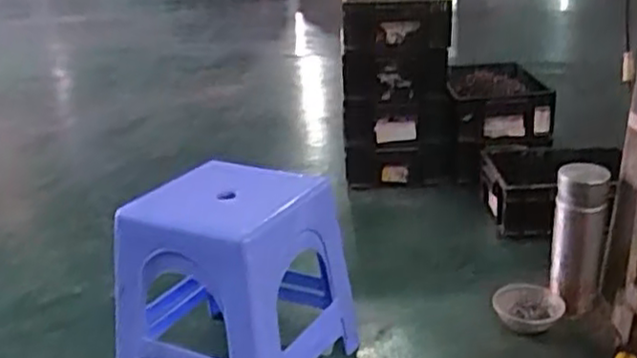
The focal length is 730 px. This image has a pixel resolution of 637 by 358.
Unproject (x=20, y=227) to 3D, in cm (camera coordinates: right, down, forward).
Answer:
(-66.2, 10.9, 169.1)

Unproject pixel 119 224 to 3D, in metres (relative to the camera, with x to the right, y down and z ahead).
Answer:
(-0.263, 0.061, 0.999)

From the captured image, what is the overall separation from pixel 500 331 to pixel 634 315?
0.267 meters

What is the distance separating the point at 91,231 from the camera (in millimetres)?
1619

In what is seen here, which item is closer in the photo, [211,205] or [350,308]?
[211,205]

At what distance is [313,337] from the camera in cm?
108.8

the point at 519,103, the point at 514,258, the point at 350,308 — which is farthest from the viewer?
the point at 519,103

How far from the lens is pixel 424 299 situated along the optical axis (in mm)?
1308

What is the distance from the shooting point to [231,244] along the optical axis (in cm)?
91.9

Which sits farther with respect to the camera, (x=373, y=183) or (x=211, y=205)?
(x=373, y=183)

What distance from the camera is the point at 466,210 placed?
173.5 cm

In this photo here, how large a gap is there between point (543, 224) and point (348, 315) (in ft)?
1.957

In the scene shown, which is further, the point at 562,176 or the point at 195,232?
the point at 562,176

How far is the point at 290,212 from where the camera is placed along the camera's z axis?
3.330ft

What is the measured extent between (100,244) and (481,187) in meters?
0.851

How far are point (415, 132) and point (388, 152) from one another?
3.44 inches

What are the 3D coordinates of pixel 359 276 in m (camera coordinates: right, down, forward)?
(0.086, 0.205, 1.532)

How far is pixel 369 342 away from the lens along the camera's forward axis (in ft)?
3.855

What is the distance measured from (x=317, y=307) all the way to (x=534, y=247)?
53.3 cm

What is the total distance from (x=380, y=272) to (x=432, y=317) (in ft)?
0.968

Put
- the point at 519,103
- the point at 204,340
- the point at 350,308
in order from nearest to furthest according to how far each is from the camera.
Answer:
1. the point at 350,308
2. the point at 204,340
3. the point at 519,103

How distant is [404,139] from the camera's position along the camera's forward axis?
186.2 centimetres

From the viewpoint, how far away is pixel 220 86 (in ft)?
8.959
